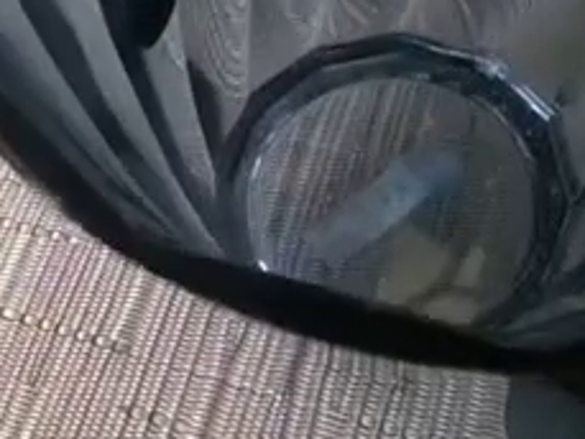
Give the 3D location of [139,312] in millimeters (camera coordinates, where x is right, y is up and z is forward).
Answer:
(-32, -20, 171)

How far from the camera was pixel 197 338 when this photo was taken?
168 mm

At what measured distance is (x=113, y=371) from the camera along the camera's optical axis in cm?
16.5

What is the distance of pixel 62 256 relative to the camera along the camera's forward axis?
0.178m

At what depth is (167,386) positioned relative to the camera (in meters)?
0.163

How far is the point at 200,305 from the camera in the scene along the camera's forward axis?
0.564 ft

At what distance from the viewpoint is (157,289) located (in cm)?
17.4

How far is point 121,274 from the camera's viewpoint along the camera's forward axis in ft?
0.574

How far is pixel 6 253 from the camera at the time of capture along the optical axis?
178 mm

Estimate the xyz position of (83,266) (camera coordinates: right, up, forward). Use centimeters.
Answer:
(-4.6, -1.0, 17.6)

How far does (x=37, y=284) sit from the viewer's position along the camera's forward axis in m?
0.174
